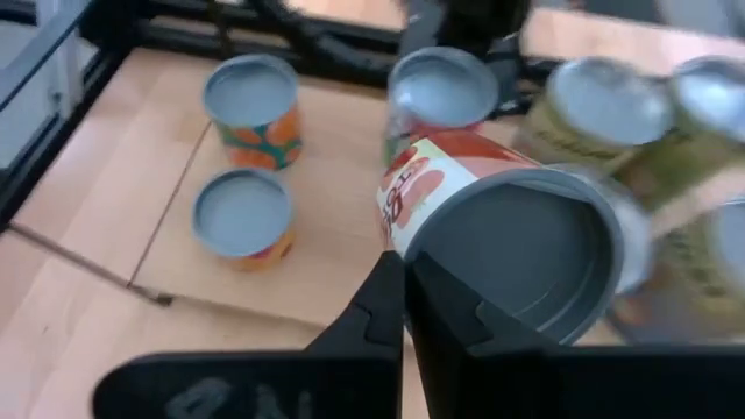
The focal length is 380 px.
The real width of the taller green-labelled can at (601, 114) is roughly 0.060 m.
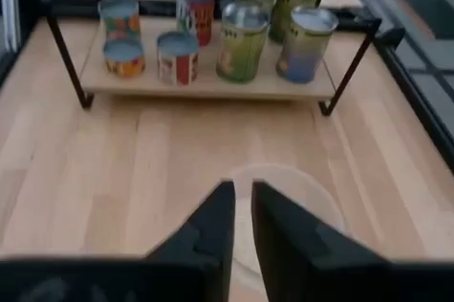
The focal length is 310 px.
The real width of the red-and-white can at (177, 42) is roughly 0.057 m.
